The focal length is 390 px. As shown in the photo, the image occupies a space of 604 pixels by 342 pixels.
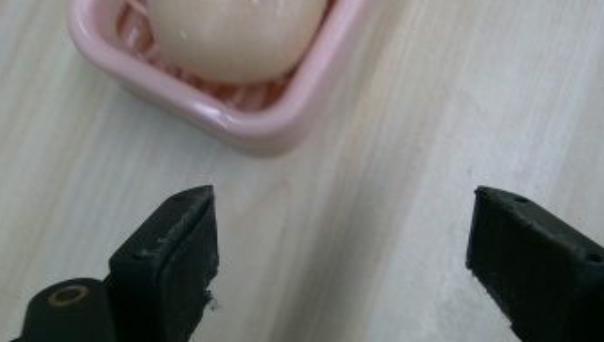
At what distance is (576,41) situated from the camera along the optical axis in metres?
0.152

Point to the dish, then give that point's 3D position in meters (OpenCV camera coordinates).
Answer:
(262, 129), at (-0.012, -0.013, 0.120)

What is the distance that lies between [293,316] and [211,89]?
0.288 ft

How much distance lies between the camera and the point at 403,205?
148 mm

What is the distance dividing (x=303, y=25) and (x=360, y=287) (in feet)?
0.311

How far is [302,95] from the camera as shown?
0.119 m

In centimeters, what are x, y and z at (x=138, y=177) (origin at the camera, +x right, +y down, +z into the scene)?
(-6.4, 0.3, 15.2)

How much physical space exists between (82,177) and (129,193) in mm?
20

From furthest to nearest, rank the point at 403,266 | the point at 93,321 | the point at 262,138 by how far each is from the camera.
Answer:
1. the point at 403,266
2. the point at 262,138
3. the point at 93,321

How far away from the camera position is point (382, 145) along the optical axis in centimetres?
15.0

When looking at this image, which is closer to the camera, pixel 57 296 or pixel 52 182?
pixel 57 296

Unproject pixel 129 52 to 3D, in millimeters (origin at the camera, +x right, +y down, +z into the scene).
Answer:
(-60, -41, 137)

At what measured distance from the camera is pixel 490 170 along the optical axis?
0.485ft

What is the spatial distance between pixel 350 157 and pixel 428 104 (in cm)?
3.7

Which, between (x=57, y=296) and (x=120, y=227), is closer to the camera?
(x=57, y=296)

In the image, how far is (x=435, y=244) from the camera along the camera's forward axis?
146 mm

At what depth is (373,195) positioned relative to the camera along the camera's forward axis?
148mm

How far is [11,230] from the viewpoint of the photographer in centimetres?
15.2
